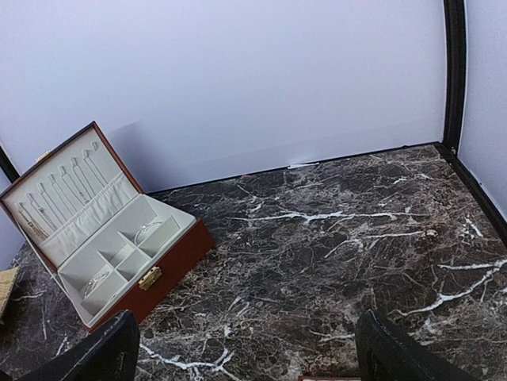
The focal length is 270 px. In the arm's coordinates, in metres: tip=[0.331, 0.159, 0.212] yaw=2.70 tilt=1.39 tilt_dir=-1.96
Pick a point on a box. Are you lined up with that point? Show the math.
Box: pixel (113, 245)
Spot straight below the gripper: below the picture
Error right in the picture: about -0.310 m
Error up in the picture: about 0.266 m
Picture right, in the arm's axes = (cos(yaw), sin(yaw)) = (cos(2.70), sin(2.70)) = (-0.904, 0.427)
Picture up, in the arm's axes = (-sin(yaw), cos(yaw)) = (-0.427, -0.904)
Move = error right * picture right + error up * picture up = -0.310 * (-0.904, 0.427) + 0.266 * (-0.427, -0.904) = (0.167, -0.373) m
Target = tip + move = (0.331, 0.159) + (0.167, -0.373) = (0.498, -0.214) m
Length of the move = sqrt(0.167^2 + (-0.373)^2) = 0.409 m
Lined up (within 0.02 m)? 0.409 >= 0.02, so no
